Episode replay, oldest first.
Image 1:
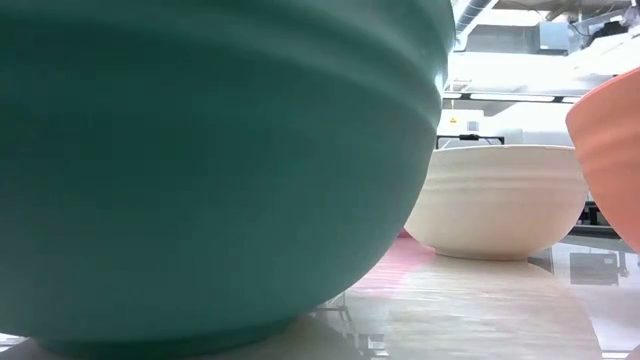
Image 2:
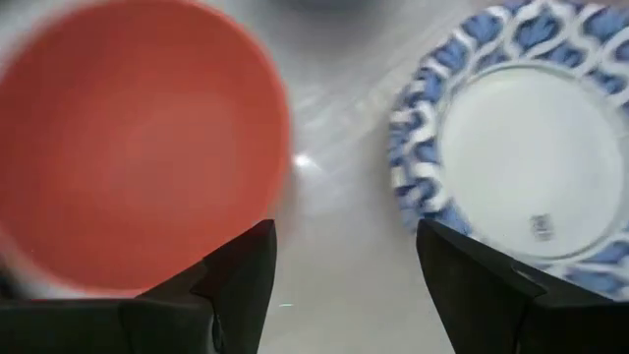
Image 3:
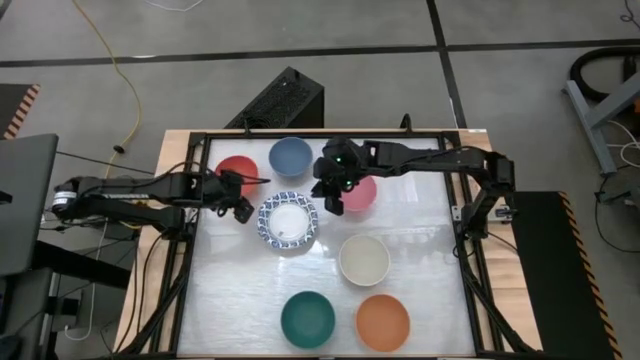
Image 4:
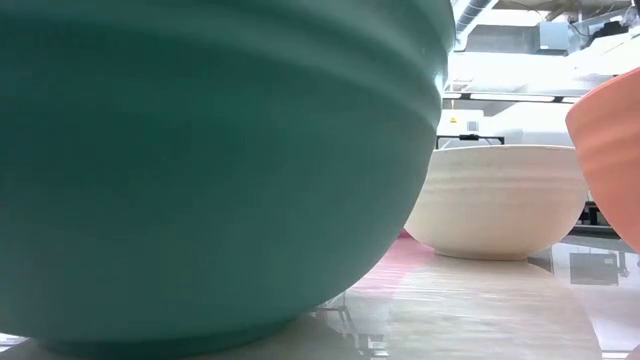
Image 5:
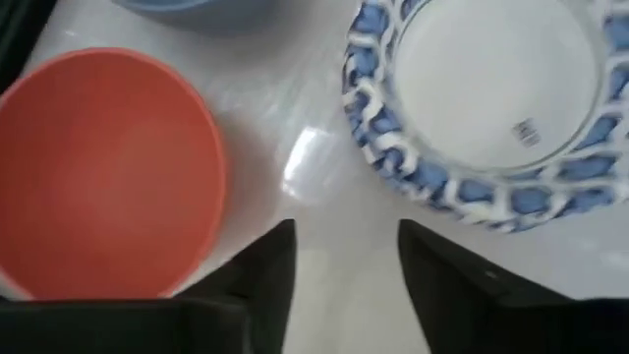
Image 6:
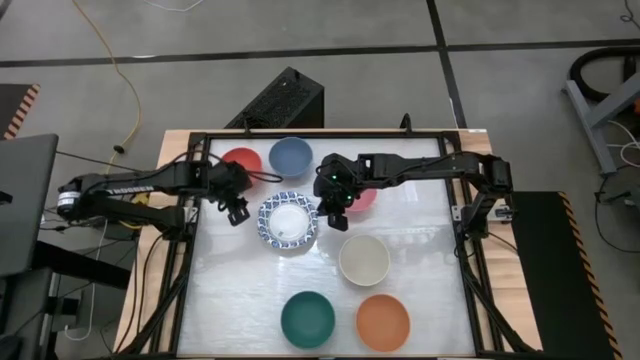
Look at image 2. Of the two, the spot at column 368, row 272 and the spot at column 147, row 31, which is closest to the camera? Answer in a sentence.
The spot at column 147, row 31 is closest.
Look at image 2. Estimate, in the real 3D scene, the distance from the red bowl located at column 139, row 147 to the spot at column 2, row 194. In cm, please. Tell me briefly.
Roughly 7.7 centimetres.
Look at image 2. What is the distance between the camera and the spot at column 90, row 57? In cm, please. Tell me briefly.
Somewhere near 18.9 centimetres.
